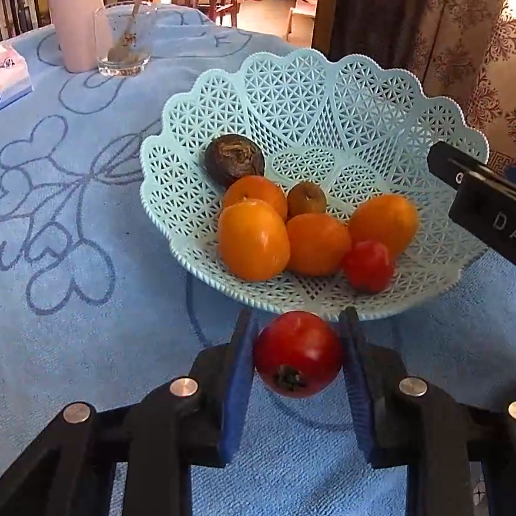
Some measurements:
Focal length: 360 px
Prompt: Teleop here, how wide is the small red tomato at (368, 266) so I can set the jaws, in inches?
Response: 1.1

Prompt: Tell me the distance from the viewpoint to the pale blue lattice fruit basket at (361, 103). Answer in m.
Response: 0.271

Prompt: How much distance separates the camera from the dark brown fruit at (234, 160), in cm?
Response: 22.1

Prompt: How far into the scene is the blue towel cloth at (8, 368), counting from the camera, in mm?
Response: 138

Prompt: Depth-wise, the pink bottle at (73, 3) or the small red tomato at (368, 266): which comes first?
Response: small red tomato

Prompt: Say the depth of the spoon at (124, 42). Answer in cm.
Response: 31.6

